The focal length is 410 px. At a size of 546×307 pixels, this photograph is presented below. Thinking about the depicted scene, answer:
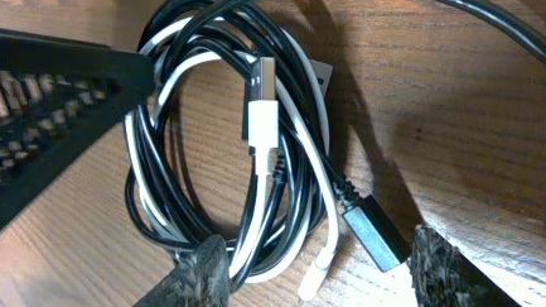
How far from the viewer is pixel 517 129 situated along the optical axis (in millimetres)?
103

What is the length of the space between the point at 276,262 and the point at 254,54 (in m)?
0.07

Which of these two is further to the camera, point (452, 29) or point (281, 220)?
point (281, 220)

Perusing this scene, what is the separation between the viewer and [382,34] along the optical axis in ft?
0.42

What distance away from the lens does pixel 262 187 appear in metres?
0.13

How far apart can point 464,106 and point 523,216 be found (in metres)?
0.03

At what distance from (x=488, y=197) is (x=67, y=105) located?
13.4 cm

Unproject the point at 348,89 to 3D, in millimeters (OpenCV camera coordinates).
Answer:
(26, -22, 136)

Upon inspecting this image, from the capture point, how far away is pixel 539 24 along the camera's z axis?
9.7 cm

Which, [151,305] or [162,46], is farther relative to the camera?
[162,46]

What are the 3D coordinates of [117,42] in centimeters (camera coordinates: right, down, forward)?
(-8.6, -6.3, 23.5)

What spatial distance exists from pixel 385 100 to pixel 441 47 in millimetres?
24

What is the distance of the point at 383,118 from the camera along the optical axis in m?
0.13

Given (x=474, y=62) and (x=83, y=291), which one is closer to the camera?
(x=474, y=62)

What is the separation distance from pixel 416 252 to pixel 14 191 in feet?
0.38

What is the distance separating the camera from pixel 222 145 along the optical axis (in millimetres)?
180

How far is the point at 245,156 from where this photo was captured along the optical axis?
171 millimetres

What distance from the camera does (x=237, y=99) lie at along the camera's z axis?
17.3 cm

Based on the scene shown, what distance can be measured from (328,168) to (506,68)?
5.8 cm

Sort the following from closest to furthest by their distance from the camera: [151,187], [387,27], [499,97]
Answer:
[499,97] → [387,27] → [151,187]

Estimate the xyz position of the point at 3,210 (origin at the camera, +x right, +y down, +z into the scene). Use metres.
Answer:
(-0.078, 0.016, 0.128)

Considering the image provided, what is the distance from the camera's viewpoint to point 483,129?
10.9 centimetres

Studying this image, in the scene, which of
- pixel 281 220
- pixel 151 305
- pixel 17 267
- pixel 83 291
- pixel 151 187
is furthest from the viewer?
pixel 17 267
